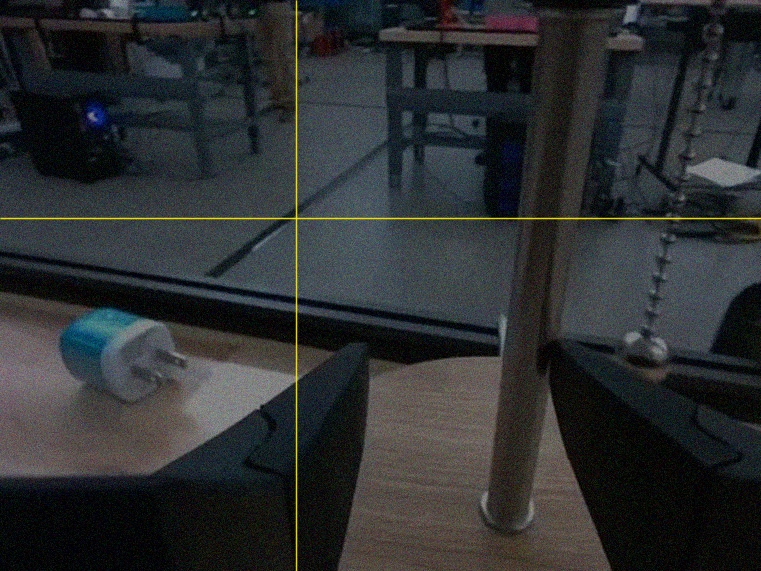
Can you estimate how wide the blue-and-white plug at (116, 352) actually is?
Approx. 42 millimeters.
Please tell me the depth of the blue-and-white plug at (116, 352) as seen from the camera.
Approx. 207 millimeters.
